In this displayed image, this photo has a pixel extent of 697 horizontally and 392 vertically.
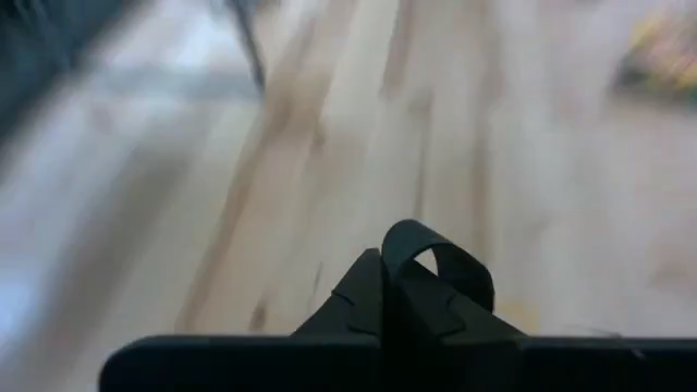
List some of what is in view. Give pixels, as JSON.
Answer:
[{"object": "black rubber band", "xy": [441, 259]}]

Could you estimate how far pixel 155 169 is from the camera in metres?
0.271

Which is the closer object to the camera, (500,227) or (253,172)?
(500,227)

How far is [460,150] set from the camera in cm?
25.7

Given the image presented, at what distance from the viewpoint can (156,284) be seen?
0.214m

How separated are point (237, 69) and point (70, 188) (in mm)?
172

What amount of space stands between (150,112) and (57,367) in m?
0.208

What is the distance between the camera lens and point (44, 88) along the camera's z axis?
341 millimetres

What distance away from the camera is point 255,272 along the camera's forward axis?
0.703ft

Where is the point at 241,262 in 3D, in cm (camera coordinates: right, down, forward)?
(-6.9, 3.9, 21.9)

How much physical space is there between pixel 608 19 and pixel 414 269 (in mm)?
389

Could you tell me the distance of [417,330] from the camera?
70mm

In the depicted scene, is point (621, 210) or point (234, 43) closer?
point (621, 210)

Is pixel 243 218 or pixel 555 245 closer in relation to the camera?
pixel 555 245

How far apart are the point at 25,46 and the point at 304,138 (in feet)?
1.060

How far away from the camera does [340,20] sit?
1.210ft

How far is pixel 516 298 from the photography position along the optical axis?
7.62 inches

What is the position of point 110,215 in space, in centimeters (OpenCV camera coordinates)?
(-17.2, 1.1, 25.0)
